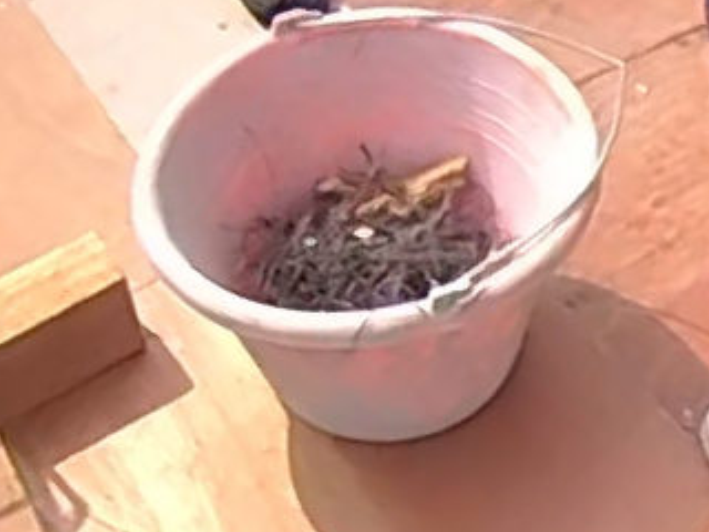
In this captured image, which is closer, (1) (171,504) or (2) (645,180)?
(1) (171,504)

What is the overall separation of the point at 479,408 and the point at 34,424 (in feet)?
0.89

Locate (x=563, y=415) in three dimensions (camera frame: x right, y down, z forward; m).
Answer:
(0.126, 0.090, 0.830)

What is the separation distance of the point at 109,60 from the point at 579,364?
1.553ft

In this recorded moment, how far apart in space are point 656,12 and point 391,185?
1.086ft

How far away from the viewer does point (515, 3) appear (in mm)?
1111

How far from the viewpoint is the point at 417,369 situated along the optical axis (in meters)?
0.75

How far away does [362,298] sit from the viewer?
2.593ft

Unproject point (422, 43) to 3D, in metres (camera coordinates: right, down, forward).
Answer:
(0.044, -0.143, 0.880)

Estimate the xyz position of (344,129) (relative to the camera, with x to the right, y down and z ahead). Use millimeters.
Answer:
(-6, -86, 865)

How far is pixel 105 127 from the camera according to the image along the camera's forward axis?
1.07 meters

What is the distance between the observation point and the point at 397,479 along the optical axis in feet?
2.67

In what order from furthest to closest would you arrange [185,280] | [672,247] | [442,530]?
[672,247]
[442,530]
[185,280]

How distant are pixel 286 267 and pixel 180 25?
369 millimetres

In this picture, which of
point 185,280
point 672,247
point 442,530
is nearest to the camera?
point 185,280

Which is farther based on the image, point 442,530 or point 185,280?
point 442,530

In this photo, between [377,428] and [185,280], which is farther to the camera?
[377,428]

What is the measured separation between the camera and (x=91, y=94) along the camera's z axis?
107.9 cm

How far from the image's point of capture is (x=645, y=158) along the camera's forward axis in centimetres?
96.4

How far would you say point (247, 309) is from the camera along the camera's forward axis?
0.69 meters

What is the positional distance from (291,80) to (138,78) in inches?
10.97

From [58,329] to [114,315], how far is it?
3.7 centimetres

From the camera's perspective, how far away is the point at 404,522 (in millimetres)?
794
